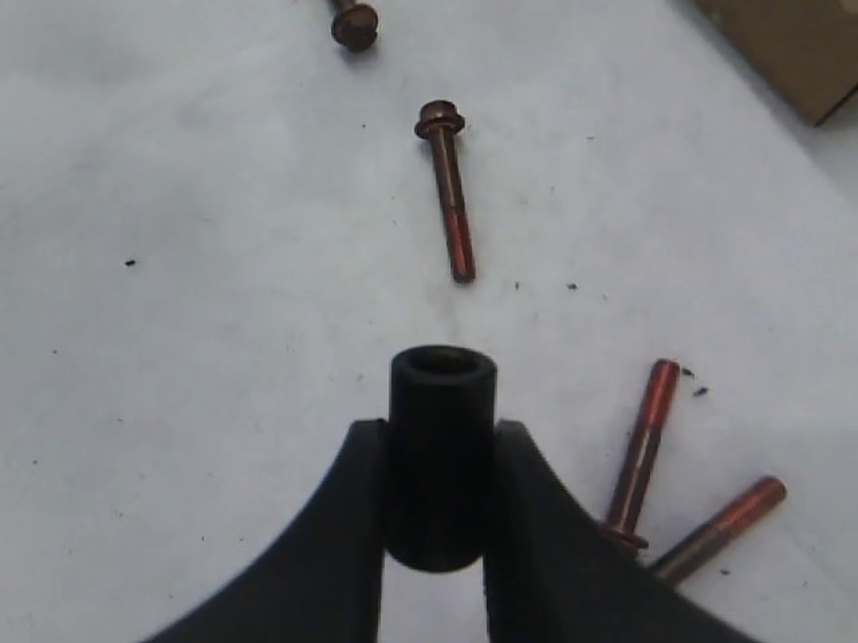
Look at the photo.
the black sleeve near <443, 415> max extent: 4 cm.
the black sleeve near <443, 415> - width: 2 cm.
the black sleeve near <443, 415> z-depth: 11 cm.
